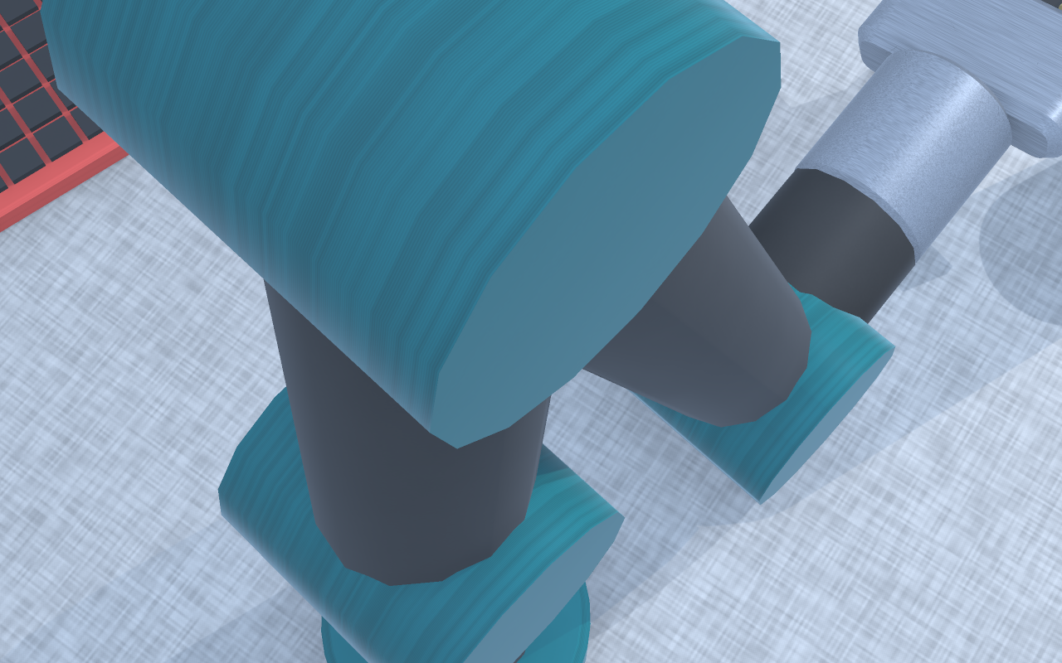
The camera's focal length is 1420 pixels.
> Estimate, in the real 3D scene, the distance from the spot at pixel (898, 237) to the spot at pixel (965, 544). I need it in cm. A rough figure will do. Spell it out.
Fourteen centimetres
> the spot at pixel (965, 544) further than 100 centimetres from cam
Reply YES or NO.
NO
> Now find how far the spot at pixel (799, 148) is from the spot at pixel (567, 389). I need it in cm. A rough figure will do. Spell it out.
Sixteen centimetres
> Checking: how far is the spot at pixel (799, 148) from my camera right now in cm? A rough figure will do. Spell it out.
Sixty-five centimetres
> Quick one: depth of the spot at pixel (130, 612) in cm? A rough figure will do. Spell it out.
Fifty-seven centimetres
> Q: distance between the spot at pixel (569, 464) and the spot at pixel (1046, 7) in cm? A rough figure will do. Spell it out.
Twenty-six centimetres
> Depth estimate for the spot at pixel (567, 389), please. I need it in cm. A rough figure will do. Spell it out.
Sixty-one centimetres
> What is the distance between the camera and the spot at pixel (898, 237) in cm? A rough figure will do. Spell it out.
Fifty-three centimetres
